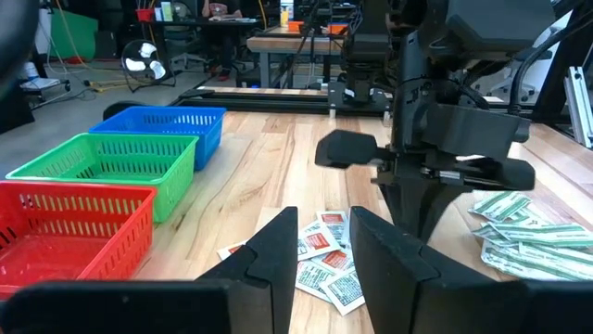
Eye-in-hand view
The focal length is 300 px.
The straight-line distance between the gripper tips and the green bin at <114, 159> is 370 mm.
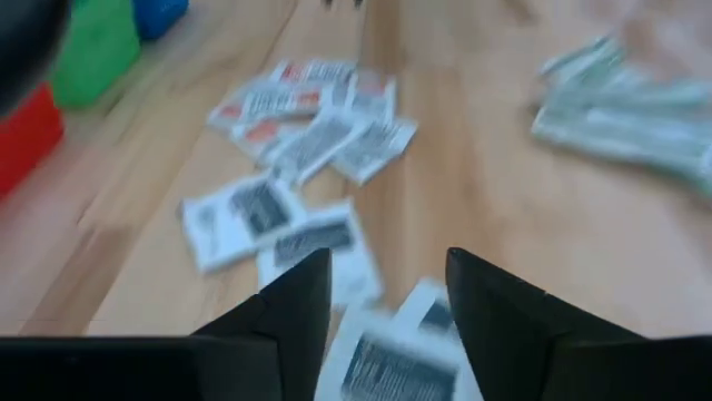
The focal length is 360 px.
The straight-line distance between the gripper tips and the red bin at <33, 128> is 233 mm.
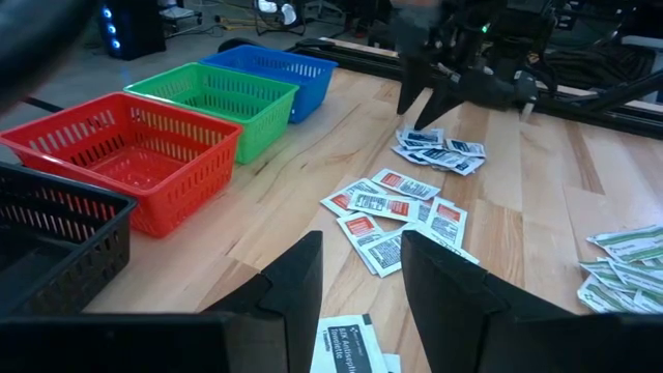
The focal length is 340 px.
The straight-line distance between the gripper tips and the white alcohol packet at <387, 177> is 247 mm.
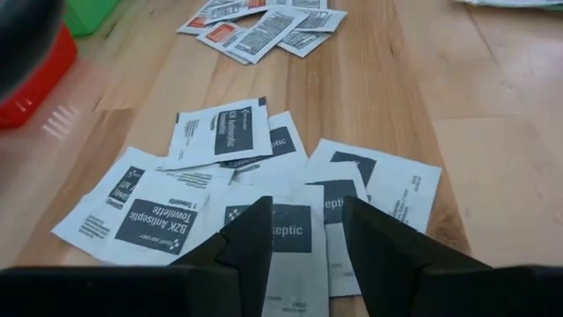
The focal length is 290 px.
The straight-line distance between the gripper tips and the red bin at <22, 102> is 219 mm.
